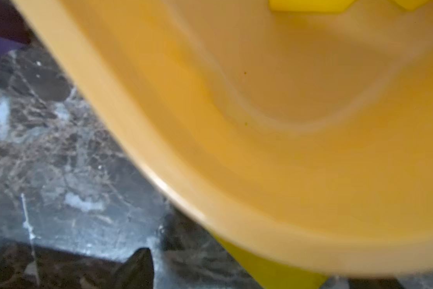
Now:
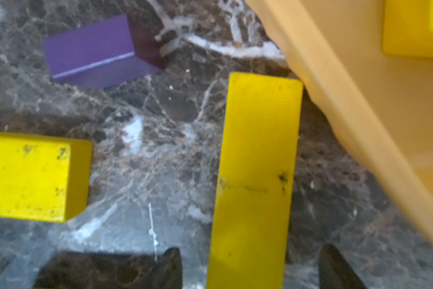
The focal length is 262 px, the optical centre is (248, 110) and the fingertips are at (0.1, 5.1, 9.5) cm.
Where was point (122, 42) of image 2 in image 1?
out of view
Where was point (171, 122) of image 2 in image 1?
[41, 102]
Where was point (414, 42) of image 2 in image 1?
out of view
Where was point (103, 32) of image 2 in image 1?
out of view
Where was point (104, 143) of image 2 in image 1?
out of view
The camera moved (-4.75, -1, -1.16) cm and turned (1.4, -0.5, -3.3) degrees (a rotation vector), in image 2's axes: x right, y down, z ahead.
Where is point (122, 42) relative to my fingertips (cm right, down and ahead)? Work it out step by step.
Match in image 1: out of view, so can't triangulate
Depth by eye ~ 8.8 cm
Right of the camera ~ -4.3 cm
Down from the camera ~ -2.1 cm
Offset = (right, down, depth) - fingertips = (-4.3, -2.1, 8.8) - (0.1, 5.1, 9.5) = (-4.4, -7.2, -0.7) cm
Between the fingers? no
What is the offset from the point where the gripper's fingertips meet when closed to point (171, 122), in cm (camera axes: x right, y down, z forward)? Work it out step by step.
Match in image 1: (41, 102)
Lens distortion: small
Corrected for the turn = (41, 102) rotated by (-1.4, 0.5, 3.3) degrees = (46, 97)
Shift in x = 46 - 171 = -125 px
Pixels from centre = 46 - 248 = -202 px
Depth = (focal length * move right - pixels from centre * move ahead) / shift = (262 * (-4.75) - (-202) * (-1.16)) / (-125) = (-1244.5 - 234.32) / (-125) = -1478.82 / (-125) = 11.8 cm
Right of the camera = (x - centre x) * depth / focal length = (171 - 248) * 11.8 / 262 = -3.5 cm
Down from the camera = (y - centre y) * depth / focal length = (122 - 110) * 11.8 / 262 = 0.5 cm
Offset = (right, down, depth) - fingertips = (-3.5, 0.5, 11.8) - (0.1, 5.1, 9.5) = (-3.6, -4.6, 2.3) cm
Between the fingers? no
